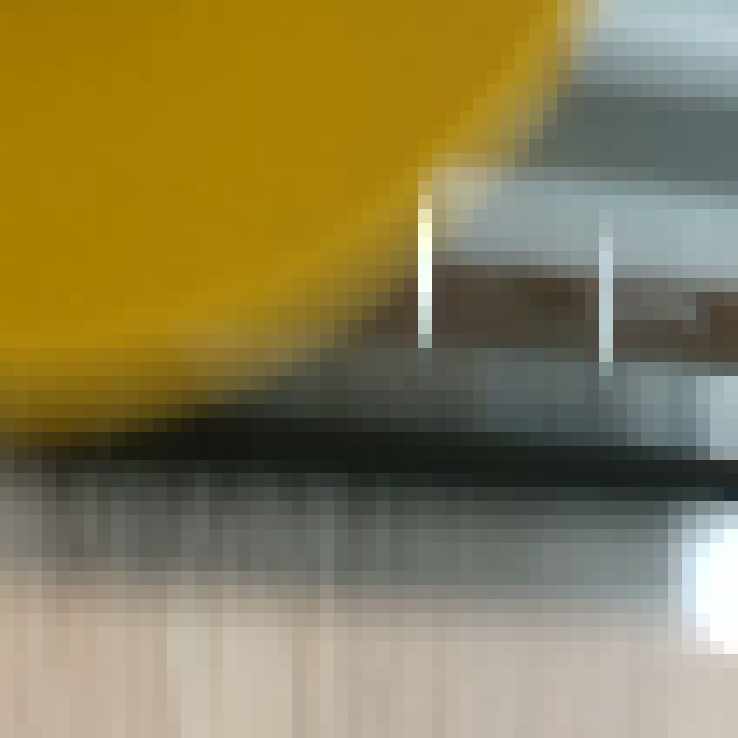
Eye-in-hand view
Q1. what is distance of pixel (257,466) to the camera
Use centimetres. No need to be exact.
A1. 27

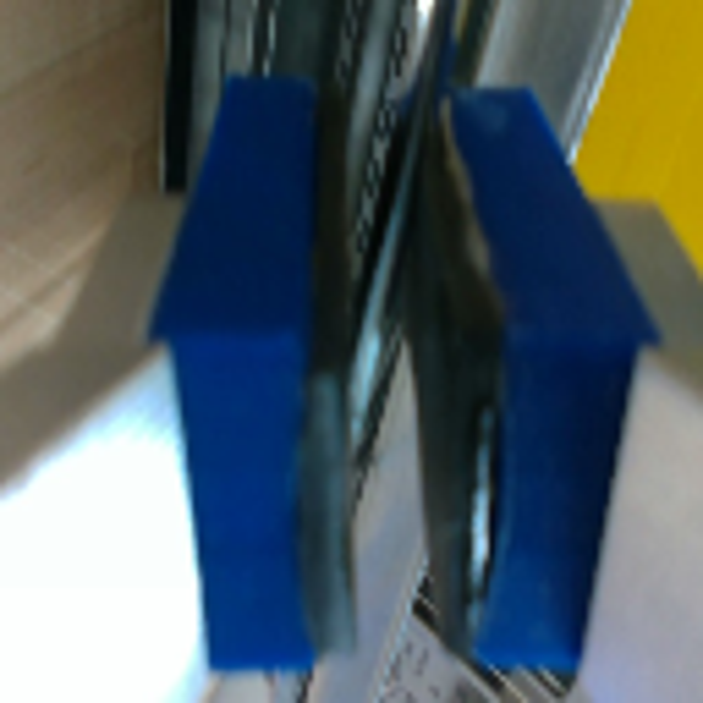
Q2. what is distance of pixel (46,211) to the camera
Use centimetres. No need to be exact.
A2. 21

